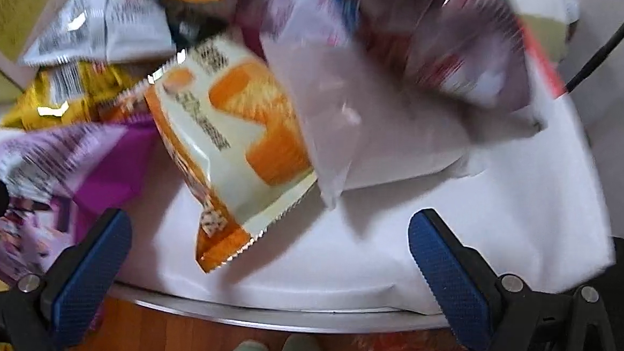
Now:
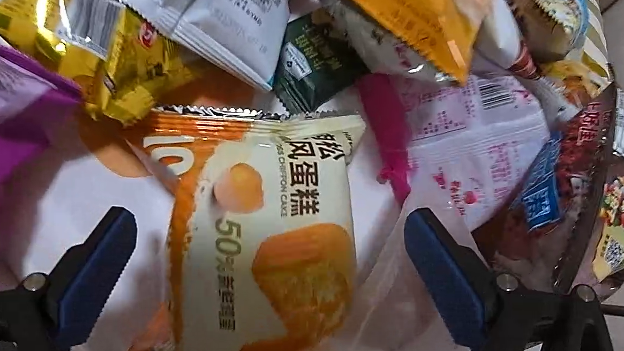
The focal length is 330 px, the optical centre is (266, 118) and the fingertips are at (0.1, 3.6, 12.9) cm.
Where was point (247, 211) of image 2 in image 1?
[188, 83]
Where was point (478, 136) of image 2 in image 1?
[305, 3]
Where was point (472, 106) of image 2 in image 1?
out of view
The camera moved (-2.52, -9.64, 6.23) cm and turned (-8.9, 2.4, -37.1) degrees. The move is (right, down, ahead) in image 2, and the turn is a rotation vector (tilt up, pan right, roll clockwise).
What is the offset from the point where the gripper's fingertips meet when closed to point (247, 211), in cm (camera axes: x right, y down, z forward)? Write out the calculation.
In image 1: (188, 83)
Lens distortion: small
Without the rotation = (188, 83) rotated by (8.9, -2.4, 37.1) degrees = (226, -14)
Disparity in y = -14 − 211 = -225 px
Pixels from centre = -14 − 118 = -132 px
Depth = (focal length × move down − pixels from centre × move ahead) ÷ disparity = (330 × (-9.64) − (-132) × 6.23) ÷ (-225) = (-3181.2 − (-822.36)) ÷ (-225) = -2358.84 ÷ (-225) = 10.5 cm
Right of the camera = (x − centre x) × depth ÷ focal length = (247 − 266) × 10.5 ÷ 330 = -0.6 cm
Down from the camera = (y − centre y) × depth ÷ focal length = (211 − 118) × 10.5 ÷ 330 = 3.0 cm
From the fingertips = (right, down, depth) − fingertips = (-0.6, 3.0, 10.5) − (0.1, 3.6, 12.9) = (-0.7, -0.6, -2.4) cm
Is that point where the fingertips would close? maybe
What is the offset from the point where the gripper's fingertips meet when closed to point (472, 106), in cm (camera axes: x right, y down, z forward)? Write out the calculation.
In image 1: out of view, so can't triangulate
Estimated depth ≈ 13.9 cm
Right of the camera ≈ 10.1 cm
Down from the camera ≈ -0.6 cm
From the fingertips = (right, down, depth) − fingertips = (10.1, -0.6, 13.9) − (0.1, 3.6, 12.9) = (10.0, -4.2, 1.0) cm
Is that point where the fingertips would close? no
